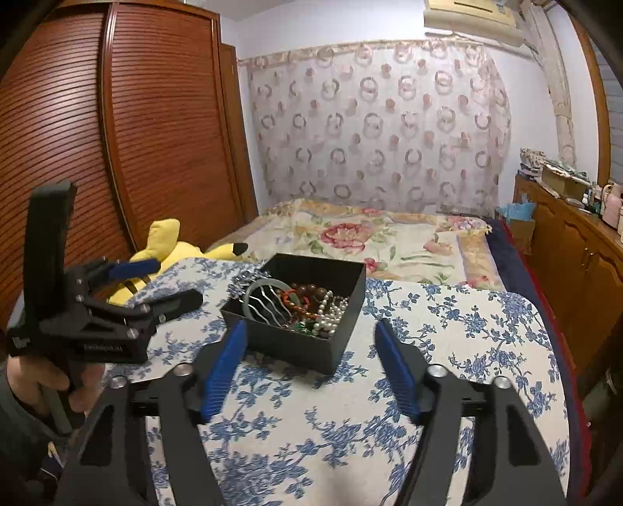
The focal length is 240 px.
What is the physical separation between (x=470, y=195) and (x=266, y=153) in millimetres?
1902

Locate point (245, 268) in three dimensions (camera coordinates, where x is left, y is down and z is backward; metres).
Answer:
(0.117, 0.010, -0.421)

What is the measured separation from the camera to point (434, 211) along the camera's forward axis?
1.859 m

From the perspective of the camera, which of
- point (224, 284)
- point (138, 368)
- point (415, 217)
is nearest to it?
point (138, 368)

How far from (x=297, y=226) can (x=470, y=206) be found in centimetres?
151.7

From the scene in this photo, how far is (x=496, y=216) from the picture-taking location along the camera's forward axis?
56.67 inches

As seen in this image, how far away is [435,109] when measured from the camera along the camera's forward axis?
4.654 feet

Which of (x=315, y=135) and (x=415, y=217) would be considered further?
(x=315, y=135)

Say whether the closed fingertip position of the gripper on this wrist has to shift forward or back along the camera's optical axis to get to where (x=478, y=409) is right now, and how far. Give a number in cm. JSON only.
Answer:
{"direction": "back", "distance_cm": 7.3}

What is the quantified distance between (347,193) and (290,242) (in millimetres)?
1170

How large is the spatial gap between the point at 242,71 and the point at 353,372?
258.7cm

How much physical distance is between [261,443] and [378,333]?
0.153m

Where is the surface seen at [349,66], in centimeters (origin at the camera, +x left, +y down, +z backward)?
(-32.0, -161.9, -146.9)

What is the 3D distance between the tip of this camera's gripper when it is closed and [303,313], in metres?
0.137

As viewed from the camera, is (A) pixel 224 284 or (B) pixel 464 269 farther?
(B) pixel 464 269

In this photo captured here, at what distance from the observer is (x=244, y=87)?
1.807 meters

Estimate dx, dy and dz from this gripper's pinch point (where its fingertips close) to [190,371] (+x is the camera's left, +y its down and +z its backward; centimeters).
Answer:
(4.1, 0.0, 6.3)

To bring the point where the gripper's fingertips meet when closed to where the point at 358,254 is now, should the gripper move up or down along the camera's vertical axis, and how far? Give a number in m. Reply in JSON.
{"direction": "up", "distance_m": 0.071}

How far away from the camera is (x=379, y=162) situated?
72.16 inches

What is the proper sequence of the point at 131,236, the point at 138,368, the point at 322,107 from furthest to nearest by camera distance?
1. the point at 322,107
2. the point at 131,236
3. the point at 138,368

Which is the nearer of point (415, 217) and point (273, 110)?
point (415, 217)

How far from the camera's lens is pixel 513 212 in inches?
47.34

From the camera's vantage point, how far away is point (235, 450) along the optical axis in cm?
15.4

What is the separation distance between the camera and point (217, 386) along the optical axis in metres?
0.069

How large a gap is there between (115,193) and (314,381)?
3.116 ft

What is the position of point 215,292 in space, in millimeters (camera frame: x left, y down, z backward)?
(153, 49, -366)

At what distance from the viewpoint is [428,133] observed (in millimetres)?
1550
